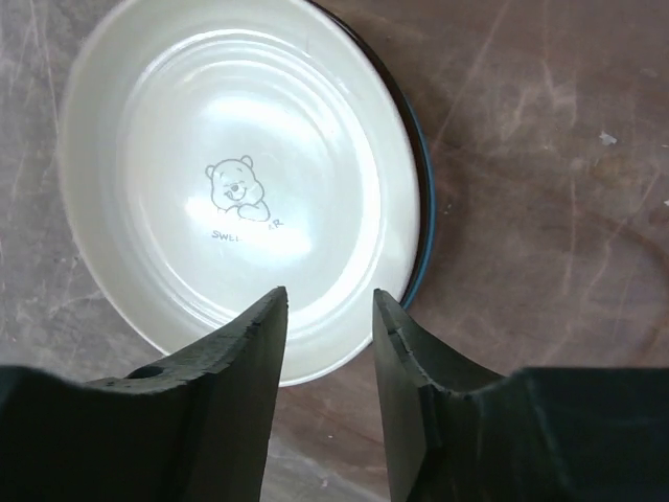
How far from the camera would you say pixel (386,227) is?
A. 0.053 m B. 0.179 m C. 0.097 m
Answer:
B
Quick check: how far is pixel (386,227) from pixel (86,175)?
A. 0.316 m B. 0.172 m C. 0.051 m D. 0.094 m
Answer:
B
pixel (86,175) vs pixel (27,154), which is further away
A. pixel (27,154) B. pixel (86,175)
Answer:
A
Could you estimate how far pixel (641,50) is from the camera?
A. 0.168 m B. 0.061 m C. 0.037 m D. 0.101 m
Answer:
A
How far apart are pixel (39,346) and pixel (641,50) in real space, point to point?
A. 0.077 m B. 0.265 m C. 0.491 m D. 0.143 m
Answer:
C
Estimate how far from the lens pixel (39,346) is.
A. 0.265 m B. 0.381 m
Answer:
B
